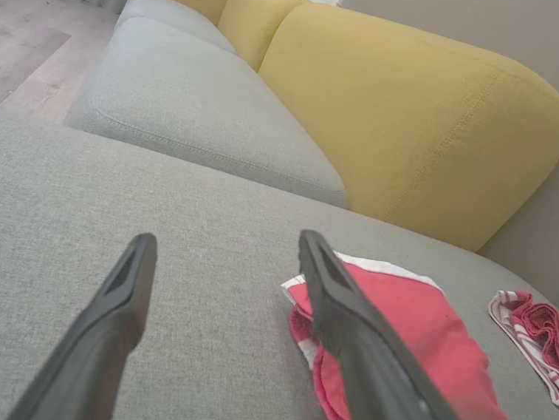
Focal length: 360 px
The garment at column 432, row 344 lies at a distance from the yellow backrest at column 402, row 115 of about twenty-three inches.
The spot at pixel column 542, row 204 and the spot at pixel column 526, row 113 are nine inches apart.
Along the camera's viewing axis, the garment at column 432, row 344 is eleven inches out.
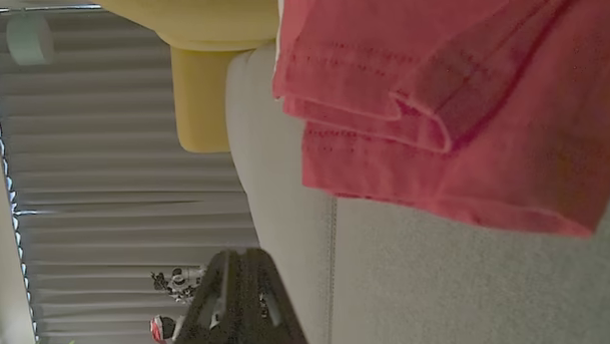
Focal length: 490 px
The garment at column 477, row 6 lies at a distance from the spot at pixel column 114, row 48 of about one hundred fifty-two inches.
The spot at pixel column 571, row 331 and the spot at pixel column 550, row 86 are four inches apart.
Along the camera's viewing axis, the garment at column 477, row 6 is five inches out.
